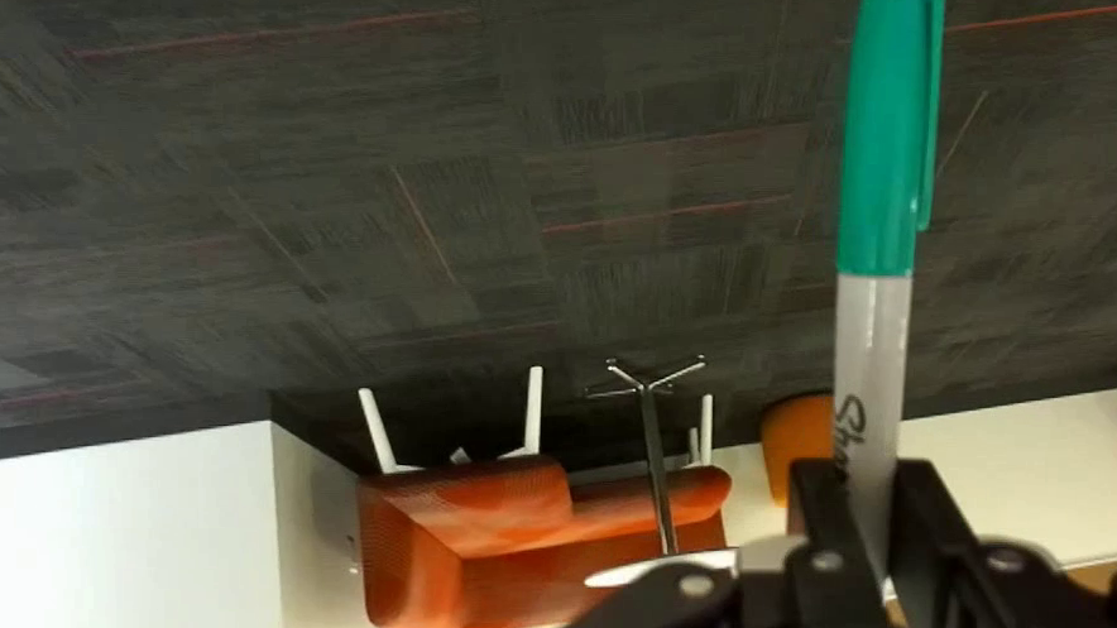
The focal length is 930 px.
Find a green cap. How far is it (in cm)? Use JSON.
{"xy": [893, 80], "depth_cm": 14.5}
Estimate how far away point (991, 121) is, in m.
2.093
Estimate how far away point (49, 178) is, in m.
1.706
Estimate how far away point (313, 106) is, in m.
1.632
